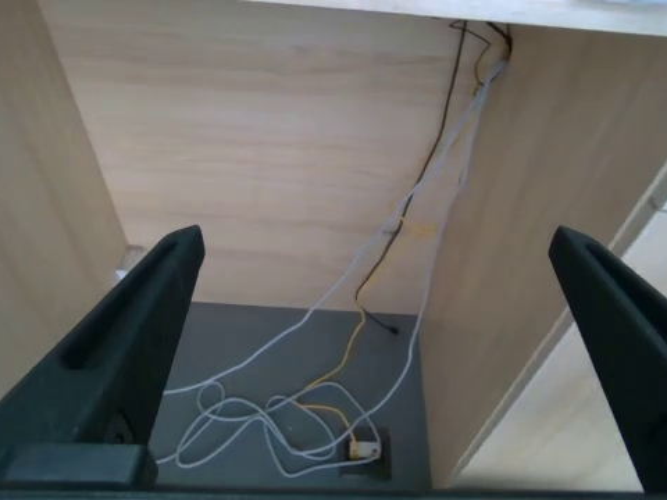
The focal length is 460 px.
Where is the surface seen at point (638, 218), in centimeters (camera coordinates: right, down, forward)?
(27.2, -2.7, 41.7)

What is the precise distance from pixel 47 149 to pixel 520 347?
2.702 feet

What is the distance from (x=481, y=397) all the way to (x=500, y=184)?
1.134 feet

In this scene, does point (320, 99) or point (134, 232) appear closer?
point (320, 99)

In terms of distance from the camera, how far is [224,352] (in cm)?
119.5

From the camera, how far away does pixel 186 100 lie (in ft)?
2.91

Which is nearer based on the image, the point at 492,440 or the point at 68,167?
the point at 492,440

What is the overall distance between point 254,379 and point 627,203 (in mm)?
929

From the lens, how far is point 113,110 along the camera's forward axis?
2.977ft

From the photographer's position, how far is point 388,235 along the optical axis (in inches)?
42.95

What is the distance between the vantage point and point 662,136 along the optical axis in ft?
1.30

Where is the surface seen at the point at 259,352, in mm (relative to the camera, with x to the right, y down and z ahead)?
(-186, 265, 1197)

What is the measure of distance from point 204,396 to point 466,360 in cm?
62.8

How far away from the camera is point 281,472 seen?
102.4 centimetres

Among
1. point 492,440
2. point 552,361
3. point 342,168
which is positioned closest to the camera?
point 552,361

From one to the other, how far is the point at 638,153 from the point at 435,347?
71.5 centimetres

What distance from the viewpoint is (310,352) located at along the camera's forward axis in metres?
1.20

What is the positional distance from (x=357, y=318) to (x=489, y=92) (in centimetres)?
67.0

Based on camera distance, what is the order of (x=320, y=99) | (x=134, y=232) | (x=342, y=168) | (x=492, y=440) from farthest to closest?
(x=134, y=232) → (x=342, y=168) → (x=320, y=99) → (x=492, y=440)

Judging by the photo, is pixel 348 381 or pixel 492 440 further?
pixel 348 381

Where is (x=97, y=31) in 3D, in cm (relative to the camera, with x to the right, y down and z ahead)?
(-38.8, -36.0, 81.0)

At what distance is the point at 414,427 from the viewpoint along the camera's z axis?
3.583 feet

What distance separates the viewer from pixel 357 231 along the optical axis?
1.09 m
